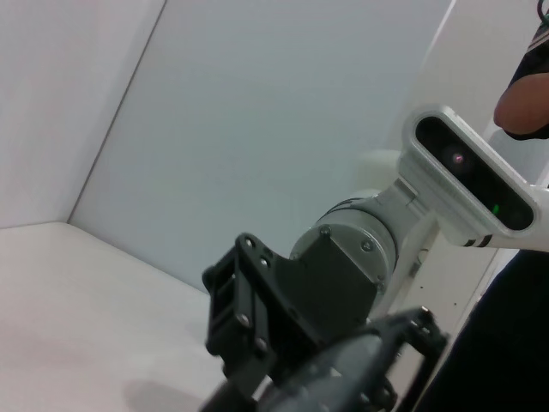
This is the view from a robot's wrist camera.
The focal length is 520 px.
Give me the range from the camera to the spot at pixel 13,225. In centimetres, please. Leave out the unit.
68.2
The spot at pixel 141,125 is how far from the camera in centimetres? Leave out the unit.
80.2
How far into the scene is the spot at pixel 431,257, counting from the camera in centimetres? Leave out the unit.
170.8
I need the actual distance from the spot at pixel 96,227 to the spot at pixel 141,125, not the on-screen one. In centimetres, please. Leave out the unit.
17.3
